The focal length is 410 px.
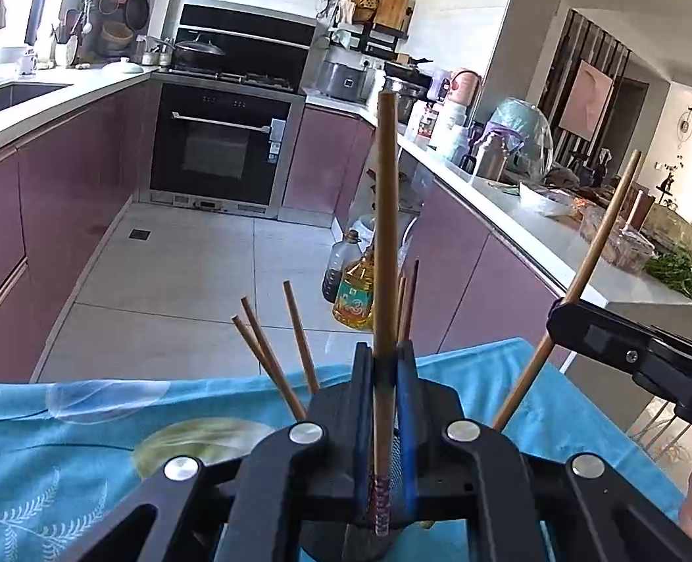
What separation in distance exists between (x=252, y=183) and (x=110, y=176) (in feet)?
2.935

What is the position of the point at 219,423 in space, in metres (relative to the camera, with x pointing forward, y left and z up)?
(0.355, 0.121, -0.135)

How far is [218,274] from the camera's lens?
6.092 ft

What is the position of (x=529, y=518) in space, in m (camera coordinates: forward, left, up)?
(0.055, -0.030, -0.041)

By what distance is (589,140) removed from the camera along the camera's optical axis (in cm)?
329.3

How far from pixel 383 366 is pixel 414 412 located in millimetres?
30

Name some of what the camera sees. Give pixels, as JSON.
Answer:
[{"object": "wooden chopstick", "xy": [385, 233]}, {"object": "black mesh holder", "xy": [351, 546]}, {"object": "blue floral tablecloth", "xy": [16, 457]}]

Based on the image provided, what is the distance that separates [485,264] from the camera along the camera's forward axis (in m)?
1.033

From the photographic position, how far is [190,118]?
199.1 cm

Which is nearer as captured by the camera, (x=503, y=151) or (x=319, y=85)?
(x=503, y=151)

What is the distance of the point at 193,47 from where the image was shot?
1.930 m

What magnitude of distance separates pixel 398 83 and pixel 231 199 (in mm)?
1184

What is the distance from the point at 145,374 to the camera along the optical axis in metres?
1.239

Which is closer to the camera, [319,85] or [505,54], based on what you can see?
[505,54]

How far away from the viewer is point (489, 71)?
1.552 meters

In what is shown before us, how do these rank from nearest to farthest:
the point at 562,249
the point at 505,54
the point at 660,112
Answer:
1. the point at 562,249
2. the point at 505,54
3. the point at 660,112

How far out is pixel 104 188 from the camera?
1.602 m

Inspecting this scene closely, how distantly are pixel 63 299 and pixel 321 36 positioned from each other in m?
2.209
